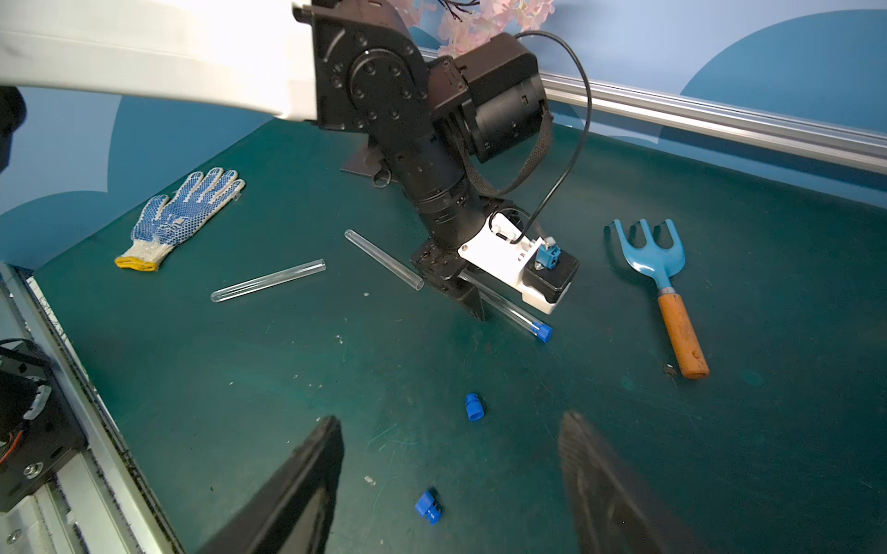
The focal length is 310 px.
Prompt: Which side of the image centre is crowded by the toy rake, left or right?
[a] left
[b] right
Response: b

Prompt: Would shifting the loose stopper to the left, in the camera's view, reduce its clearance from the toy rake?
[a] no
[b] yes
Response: a

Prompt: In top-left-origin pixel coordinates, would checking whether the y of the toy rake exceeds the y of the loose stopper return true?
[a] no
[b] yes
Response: a

